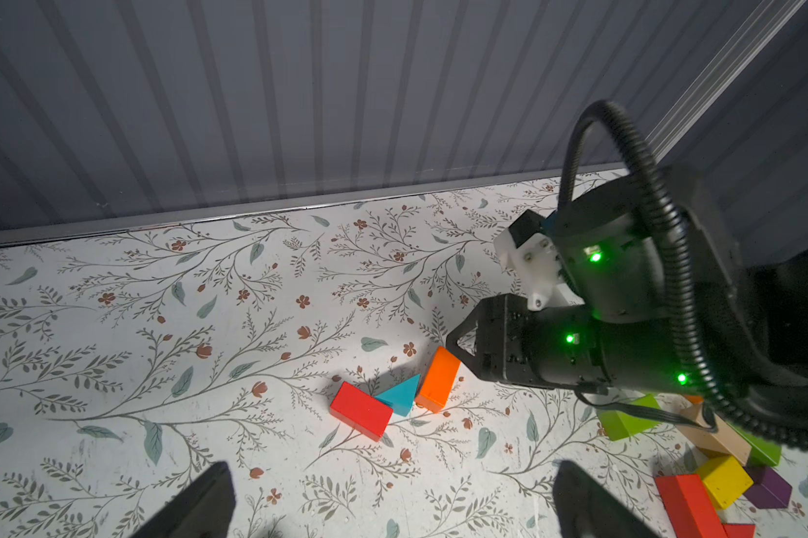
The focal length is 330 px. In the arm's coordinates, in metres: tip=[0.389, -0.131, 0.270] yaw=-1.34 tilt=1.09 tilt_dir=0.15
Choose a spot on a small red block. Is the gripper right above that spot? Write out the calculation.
Small red block: at (358, 408)
Where the gripper would land: (346, 518)
Gap right in the image: about 0.002 m
Gap up in the image: about 0.085 m
Image right, in the arm's axes = (cos(yaw), sin(yaw)) = (cos(-1.34), sin(-1.34)) = (0.229, -0.973)
Image up, in the arm's axes = (-sin(yaw), cos(yaw)) = (0.973, 0.229)
Move = gap right * image right + gap up * image up = 0.002 * (0.229, -0.973) + 0.085 * (0.973, 0.229) = (0.083, 0.018) m
Target = tip + move = (0.389, -0.131) + (0.083, 0.018) = (0.472, -0.113) m
Length of the move = sqrt(0.083^2 + 0.018^2) = 0.085 m
Lined up (within 0.02 m)? 0.085 >= 0.02, so no
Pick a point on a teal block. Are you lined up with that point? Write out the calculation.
Teal block: at (397, 398)
Where the gripper would land: (346, 518)
Gap right in the image: about 0.042 m
Gap up in the image: about 0.096 m
Image right, in the arm's axes = (cos(yaw), sin(yaw)) = (cos(-1.34), sin(-1.34)) = (0.229, -0.973)
Image up, in the arm's axes = (-sin(yaw), cos(yaw)) = (0.973, 0.229)
Move = gap right * image right + gap up * image up = 0.042 * (0.229, -0.973) + 0.096 * (0.973, 0.229) = (0.103, -0.019) m
Target = tip + move = (0.389, -0.131) + (0.103, -0.019) = (0.492, -0.150) m
Length of the move = sqrt(0.103^2 + (-0.019)^2) = 0.105 m
Lined up (within 0.02 m)? 0.105 >= 0.02, so no
